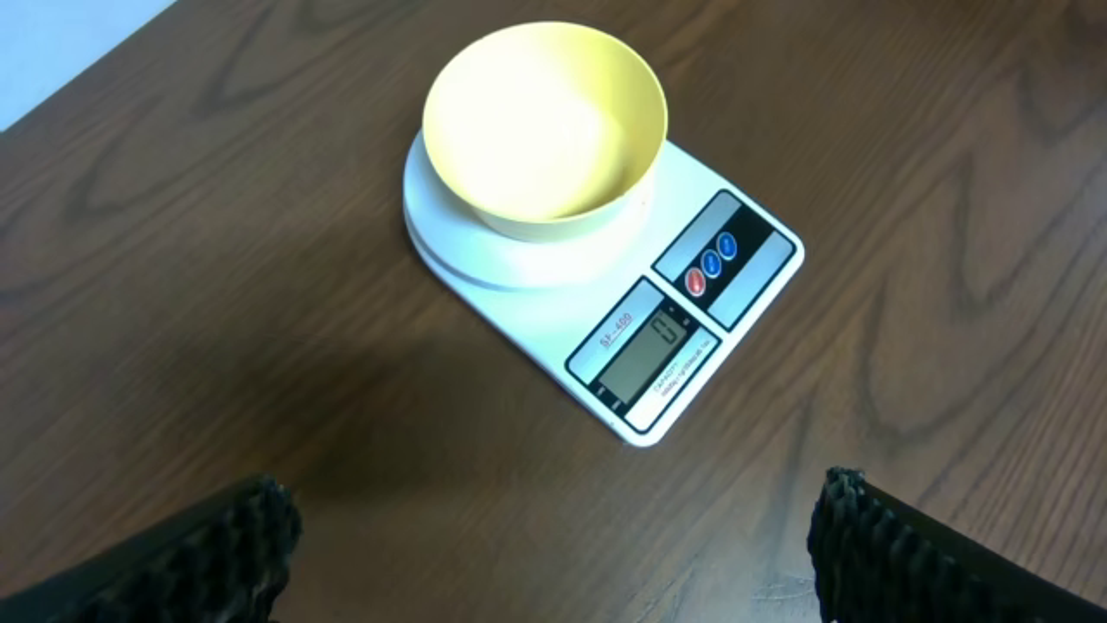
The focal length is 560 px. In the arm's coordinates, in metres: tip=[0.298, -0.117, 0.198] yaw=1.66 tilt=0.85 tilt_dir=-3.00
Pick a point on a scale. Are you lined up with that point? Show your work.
Scale: pixel (665, 338)
Where the gripper would land if lowered straight down: (579, 532)
Error right in the picture ~ 0.046 m
Error up in the picture ~ 0.095 m
Picture right, in the arm's axes = (cos(yaw), sin(yaw)) = (cos(1.66), sin(1.66)) = (-0.089, 0.996)
Picture up, in the arm's axes = (-sin(yaw), cos(yaw)) = (-0.996, -0.089)
Move = error right * picture right + error up * picture up = 0.046 * (-0.089, 0.996) + 0.095 * (-0.996, -0.089) = (-0.099, 0.037) m
Target = tip + move = (0.298, -0.117) + (-0.099, 0.037) = (0.199, -0.080) m
Distance to move = sqrt((-0.099)**2 + 0.037**2) = 0.106 m
Lined up (within 0.02 m)? 0.106 >= 0.02, so no
